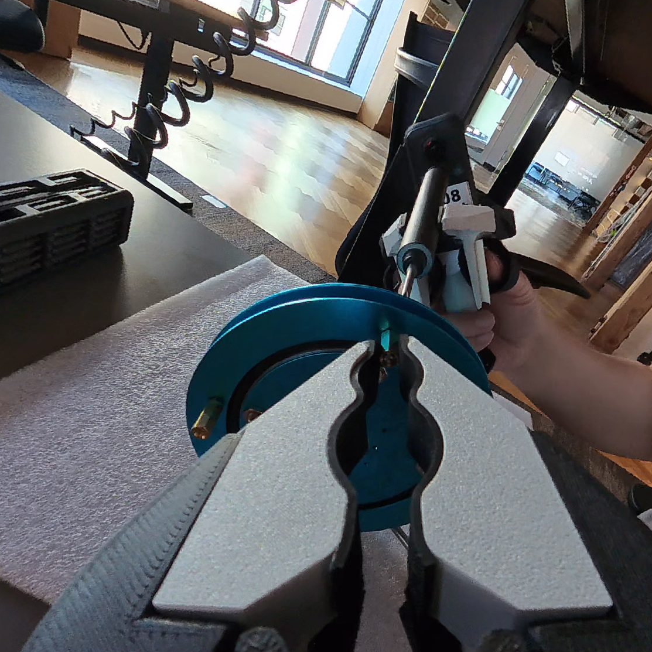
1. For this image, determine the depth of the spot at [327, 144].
486 centimeters.
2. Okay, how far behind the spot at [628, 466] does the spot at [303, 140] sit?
257 centimeters.
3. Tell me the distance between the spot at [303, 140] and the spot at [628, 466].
375 centimeters.
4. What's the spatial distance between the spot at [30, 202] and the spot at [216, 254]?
14 centimeters.
